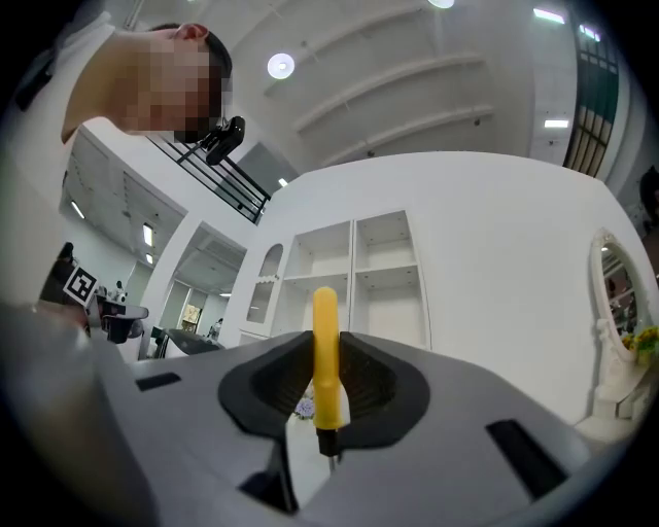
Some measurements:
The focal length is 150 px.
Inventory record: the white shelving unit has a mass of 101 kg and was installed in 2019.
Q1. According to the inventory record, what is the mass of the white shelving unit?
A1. The recorded mass of the white shelving unit is 101 kg.

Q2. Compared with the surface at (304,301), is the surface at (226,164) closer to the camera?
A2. No.

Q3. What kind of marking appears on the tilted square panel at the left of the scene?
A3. The panel bears a black-and-white blocky pattern resembling a fiducial marker.

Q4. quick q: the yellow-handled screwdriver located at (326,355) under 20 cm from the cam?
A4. Yes.

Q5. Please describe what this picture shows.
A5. A wide-angle view from a gripper shows a yellow-handled tool held between black jaws, with a person at the upper left and white shelving and a white-framed mirror in a bright interior.

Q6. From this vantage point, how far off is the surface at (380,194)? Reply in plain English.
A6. Its depth is about 115 cm.

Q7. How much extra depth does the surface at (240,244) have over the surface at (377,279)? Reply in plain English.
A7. Around 138 cm, I think.

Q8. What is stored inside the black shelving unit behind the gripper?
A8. The shelving unit is white rather than black, and its visible open compartments appear empty.

